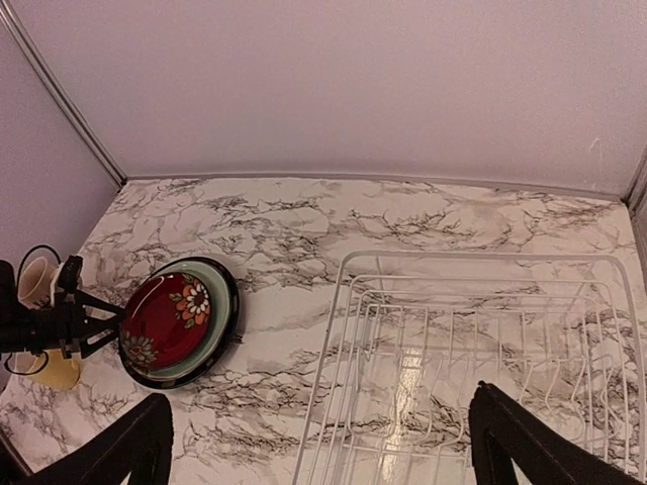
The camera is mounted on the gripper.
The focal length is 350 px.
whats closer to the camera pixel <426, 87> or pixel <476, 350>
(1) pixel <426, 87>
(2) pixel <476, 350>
(2) pixel <476, 350>
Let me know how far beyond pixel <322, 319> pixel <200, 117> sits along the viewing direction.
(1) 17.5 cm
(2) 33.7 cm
(1) 17.5 cm
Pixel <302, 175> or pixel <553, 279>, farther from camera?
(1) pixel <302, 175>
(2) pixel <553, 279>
(1) pixel <302, 175>
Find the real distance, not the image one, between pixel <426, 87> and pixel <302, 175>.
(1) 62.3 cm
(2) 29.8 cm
(2) 29.8 cm
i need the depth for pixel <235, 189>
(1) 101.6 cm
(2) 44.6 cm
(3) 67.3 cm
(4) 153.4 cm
(3) 67.3 cm
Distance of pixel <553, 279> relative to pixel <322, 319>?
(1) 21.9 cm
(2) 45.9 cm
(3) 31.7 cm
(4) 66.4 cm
(3) 31.7 cm
